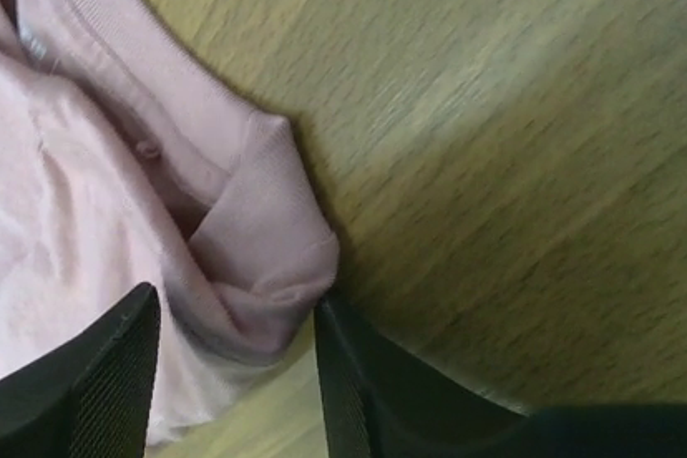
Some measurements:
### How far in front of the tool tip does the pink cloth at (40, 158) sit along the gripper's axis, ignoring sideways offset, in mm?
53 mm

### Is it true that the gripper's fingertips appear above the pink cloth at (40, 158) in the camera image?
nope

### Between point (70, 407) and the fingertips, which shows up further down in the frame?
point (70, 407)

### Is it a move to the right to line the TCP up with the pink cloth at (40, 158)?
nope

